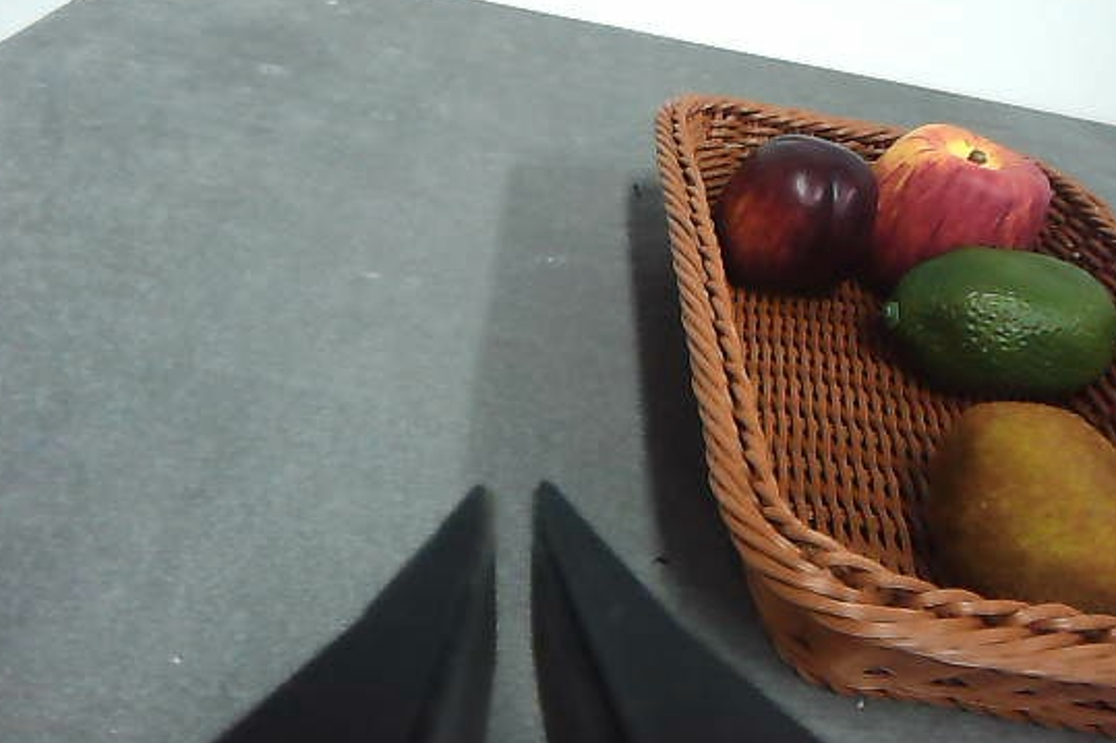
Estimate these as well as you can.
Question: Exceeds 4 cm in width: the dark purple fruit seen at [800, 210]? (Y/N)
Answer: Y

Question: what is distance of the wicker basket seen at [729, 412] to the camera
Reply in plain English.
Answer: The z-distance from the camera to the wicker basket seen at [729, 412] is 24.4 cm.

Question: Looking at this photo, what's the depth of the green fruit seen at [1001, 319]? Reply in plain English.
Answer: Looking through the camera, the green fruit seen at [1001, 319] is about 33.0 cm away.

